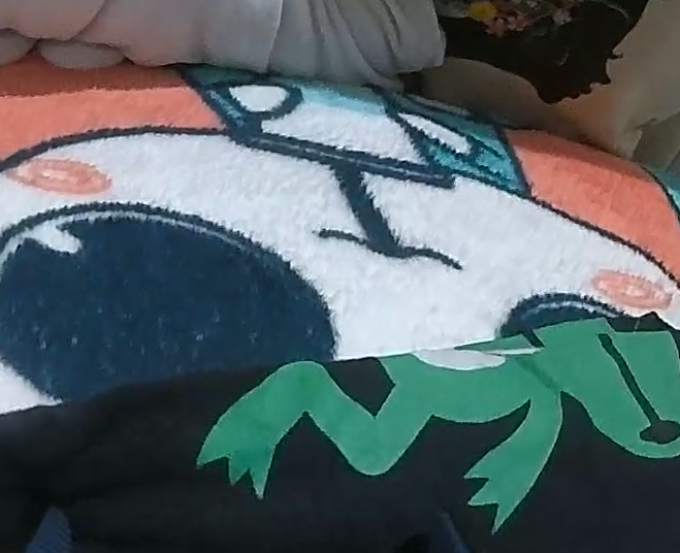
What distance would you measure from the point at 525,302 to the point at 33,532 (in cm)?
18.9

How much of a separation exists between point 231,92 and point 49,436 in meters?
0.211

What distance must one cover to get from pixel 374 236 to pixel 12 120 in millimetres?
151

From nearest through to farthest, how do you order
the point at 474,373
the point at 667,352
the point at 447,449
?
the point at 447,449 < the point at 474,373 < the point at 667,352

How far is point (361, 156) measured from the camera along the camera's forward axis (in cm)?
27.6

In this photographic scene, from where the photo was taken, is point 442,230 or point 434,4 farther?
point 434,4

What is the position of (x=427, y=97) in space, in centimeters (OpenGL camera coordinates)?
(5.2, 10.4, -35.8)

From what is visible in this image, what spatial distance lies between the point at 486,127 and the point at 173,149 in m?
0.182

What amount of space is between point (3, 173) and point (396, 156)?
0.550ft

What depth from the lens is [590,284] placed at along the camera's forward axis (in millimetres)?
263

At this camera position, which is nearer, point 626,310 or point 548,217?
point 626,310

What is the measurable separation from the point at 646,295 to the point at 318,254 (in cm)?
16.1

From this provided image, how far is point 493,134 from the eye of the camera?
340mm

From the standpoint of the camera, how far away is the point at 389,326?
0.651 ft

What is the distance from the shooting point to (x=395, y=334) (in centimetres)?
19.6

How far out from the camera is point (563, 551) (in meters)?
0.139

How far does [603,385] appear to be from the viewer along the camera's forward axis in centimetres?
18.1

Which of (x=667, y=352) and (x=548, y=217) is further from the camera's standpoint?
(x=548, y=217)

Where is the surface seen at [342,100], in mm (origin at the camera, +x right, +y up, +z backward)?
(3, 88, -311)

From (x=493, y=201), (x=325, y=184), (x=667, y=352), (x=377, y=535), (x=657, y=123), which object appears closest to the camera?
(x=377, y=535)

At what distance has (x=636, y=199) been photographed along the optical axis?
1.149 ft

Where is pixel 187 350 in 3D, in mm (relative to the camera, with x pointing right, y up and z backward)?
(-40, -19, -164)

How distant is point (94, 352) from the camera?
0.153 m
